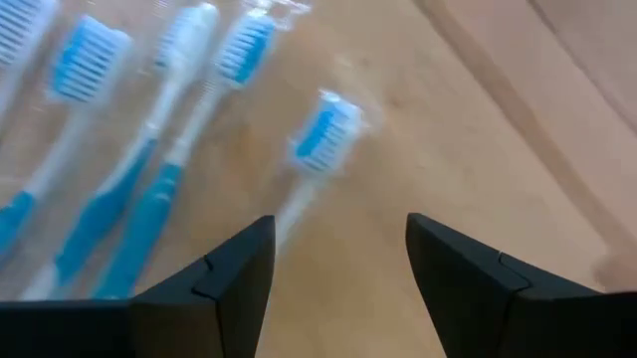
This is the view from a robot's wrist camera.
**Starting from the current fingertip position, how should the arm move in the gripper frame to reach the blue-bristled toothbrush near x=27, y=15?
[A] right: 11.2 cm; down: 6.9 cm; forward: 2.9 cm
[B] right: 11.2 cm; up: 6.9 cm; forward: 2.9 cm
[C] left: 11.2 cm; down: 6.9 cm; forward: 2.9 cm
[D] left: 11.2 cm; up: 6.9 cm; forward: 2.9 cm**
D

